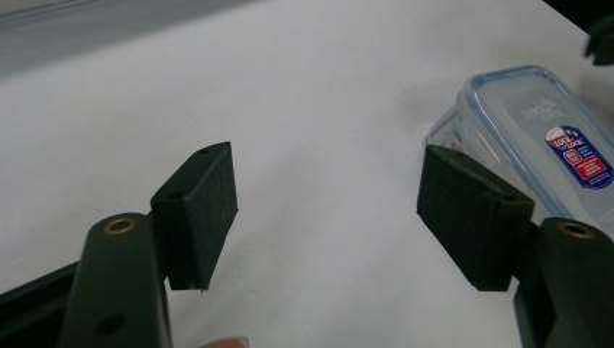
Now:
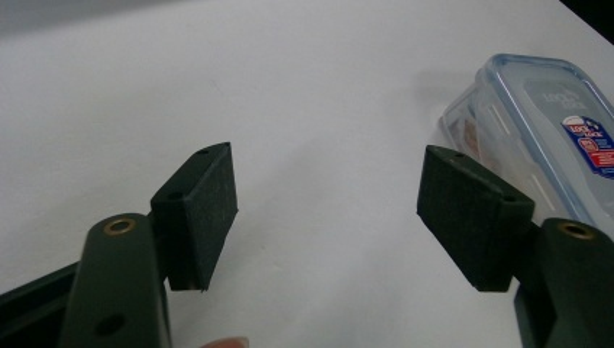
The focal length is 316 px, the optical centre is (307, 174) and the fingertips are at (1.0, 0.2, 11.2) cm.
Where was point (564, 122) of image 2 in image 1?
[547, 138]
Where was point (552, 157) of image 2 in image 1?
[540, 176]
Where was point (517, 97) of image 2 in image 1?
[500, 122]
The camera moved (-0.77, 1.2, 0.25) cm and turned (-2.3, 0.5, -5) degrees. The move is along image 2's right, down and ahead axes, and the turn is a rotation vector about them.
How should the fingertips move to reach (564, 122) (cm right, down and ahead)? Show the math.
Same point in image 1: (547, 138)
Lens distortion: small
Without the rotation = (547, 138) rotated by (2.3, -0.5, 5) degrees = (546, 146)
Disparity in y = 146 - 122 = 24 px
Pixels from centre = 146 - 174 = -28 px
Depth = (focal length * move down - pixels from centre * move ahead) / disparity = (316 * 1.2 - (-28) * 0.25) / 24 = (379.2 - (-7)) / 24 = 386.2 / 24 = 16.1 cm
Right of the camera ≈ 13.3 cm
Down from the camera ≈ -2.7 cm
Offset = (right, down, depth) - fingertips = (13.3, -2.7, 16.1) - (1.0, 0.2, 11.2) = (12.3, -2.9, 4.9) cm
Would closing now pinch that exact spot? no
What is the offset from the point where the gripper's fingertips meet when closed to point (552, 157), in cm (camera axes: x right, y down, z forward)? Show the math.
Same point in image 1: (540, 176)
Lens distortion: small
Without the rotation = (540, 176) rotated by (2.3, -0.5, 5) degrees = (535, 183)
Disparity in y = 183 - 157 = 26 px
Pixels from centre = 183 - 174 = 9 px
Depth = (focal length * move down - pixels from centre * move ahead) / disparity = (316 * 1.2 - 9 * 0.25) / 26 = (379.2 - 2.25) / 26 = 376.95 / 26 = 14.5 cm
Right of the camera ≈ 11.4 cm
Down from the camera ≈ -0.8 cm
Offset = (right, down, depth) - fingertips = (11.4, -0.8, 14.5) - (1.0, 0.2, 11.2) = (10.4, -1.0, 3.3) cm
Would closing now pinch that exact spot? no
